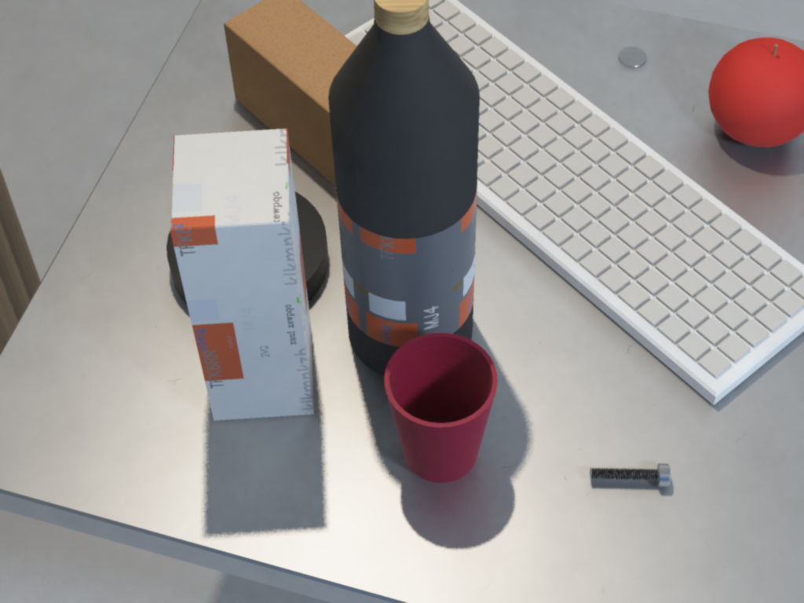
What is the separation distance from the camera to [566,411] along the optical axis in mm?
1012

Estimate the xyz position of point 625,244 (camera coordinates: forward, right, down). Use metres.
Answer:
(1.078, 0.161, -0.041)

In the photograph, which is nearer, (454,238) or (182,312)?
(454,238)

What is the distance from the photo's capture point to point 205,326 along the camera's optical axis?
925mm

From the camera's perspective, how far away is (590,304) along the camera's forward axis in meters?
1.065

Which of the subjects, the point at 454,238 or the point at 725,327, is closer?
the point at 454,238

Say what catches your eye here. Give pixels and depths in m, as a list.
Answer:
- coin [632,57]: 1.207 m
- keyboard [622,218]: 1.089 m

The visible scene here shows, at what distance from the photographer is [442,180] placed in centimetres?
87.0

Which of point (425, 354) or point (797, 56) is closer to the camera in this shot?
point (425, 354)

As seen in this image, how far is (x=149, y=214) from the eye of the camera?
3.682 ft

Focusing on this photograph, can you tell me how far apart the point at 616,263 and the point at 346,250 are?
0.729 ft

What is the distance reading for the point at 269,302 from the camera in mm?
909

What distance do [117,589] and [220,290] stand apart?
0.983 metres

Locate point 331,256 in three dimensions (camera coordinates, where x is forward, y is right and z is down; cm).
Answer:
(109.5, -5.1, -3.3)

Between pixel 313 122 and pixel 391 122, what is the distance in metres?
0.272

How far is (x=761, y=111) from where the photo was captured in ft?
3.596

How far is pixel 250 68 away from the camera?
3.725 feet

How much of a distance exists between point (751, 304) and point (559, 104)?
22.8 cm
